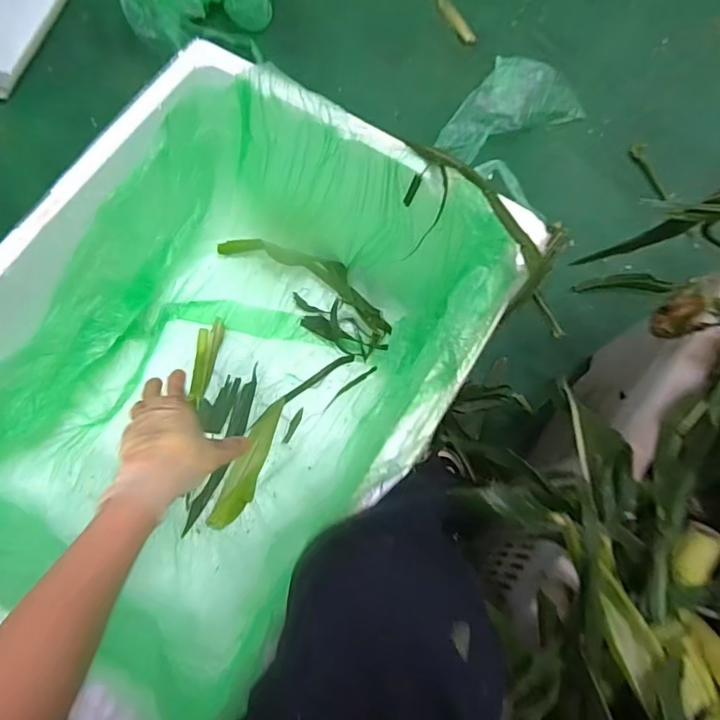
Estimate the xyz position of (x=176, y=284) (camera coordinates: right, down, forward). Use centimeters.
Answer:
(-29.3, -11.8, 77.3)

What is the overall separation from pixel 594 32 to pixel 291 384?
37.05 inches

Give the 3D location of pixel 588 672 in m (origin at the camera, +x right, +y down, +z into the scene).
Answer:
(0.138, 0.197, 0.349)

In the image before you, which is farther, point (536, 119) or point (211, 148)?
point (536, 119)

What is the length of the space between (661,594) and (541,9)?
111.5cm

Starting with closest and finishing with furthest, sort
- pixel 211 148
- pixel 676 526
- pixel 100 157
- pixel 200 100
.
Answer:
pixel 676 526 < pixel 100 157 < pixel 200 100 < pixel 211 148

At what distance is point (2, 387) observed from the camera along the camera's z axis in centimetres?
51.9

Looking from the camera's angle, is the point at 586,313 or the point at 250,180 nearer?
the point at 250,180

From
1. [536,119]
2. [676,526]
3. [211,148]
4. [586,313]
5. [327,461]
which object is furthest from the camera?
[536,119]

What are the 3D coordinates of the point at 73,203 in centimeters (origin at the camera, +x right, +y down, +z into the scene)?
(-30.1, -16.2, 49.9)

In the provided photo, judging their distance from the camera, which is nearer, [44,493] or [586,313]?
[44,493]

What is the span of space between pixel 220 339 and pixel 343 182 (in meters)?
0.291

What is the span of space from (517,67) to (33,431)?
957mm

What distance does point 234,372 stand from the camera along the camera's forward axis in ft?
2.429

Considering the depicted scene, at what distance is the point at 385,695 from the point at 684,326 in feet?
1.277

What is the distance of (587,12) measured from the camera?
110.9cm

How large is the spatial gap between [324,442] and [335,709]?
0.461m

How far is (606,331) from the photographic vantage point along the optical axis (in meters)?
0.864

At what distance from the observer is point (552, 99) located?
95.8cm

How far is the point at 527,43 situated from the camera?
3.401ft

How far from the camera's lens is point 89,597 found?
0.332 meters

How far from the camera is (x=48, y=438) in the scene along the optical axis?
642mm

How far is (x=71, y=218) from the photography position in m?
0.504
